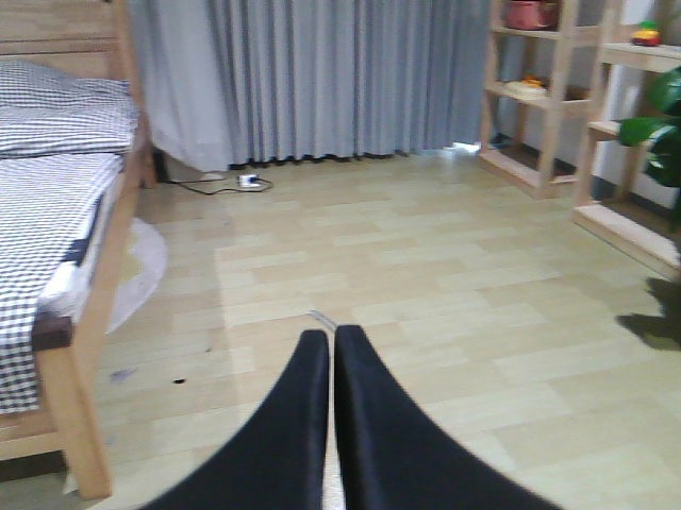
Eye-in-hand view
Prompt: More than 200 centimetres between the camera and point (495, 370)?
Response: no

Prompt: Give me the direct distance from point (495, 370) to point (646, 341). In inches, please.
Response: roughly 20.9 inches

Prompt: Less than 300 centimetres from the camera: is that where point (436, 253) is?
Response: yes

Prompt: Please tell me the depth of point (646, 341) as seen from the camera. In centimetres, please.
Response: roughly 167.0 centimetres

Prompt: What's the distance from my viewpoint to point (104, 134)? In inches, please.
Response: roughly 62.0 inches

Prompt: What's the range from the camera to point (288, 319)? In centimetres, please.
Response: roughly 156.0 centimetres

